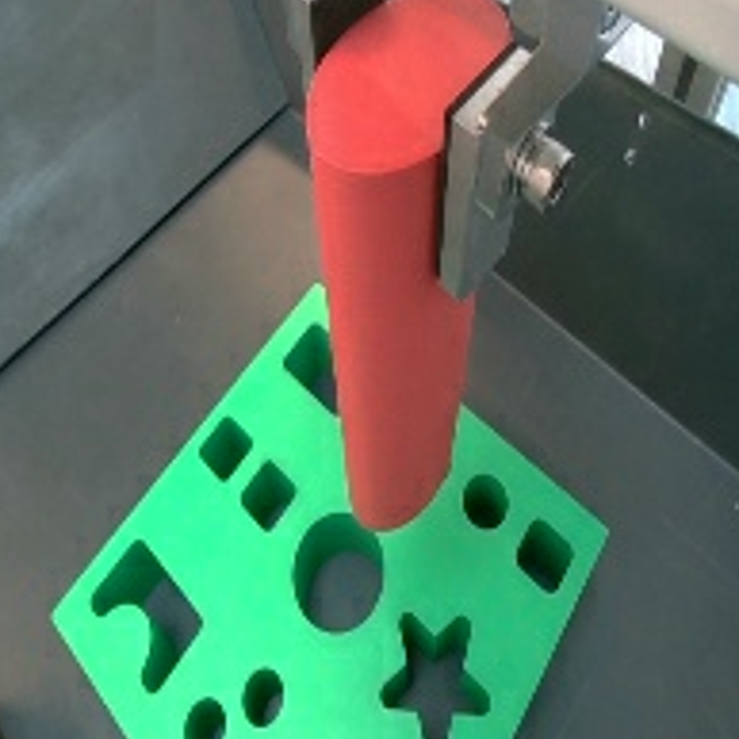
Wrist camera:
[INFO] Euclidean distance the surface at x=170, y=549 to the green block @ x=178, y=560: 8 mm
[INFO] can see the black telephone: no
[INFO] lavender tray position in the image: lavender tray not visible
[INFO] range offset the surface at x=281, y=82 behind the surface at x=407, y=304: 442 mm
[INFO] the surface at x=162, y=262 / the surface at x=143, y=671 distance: 272 mm
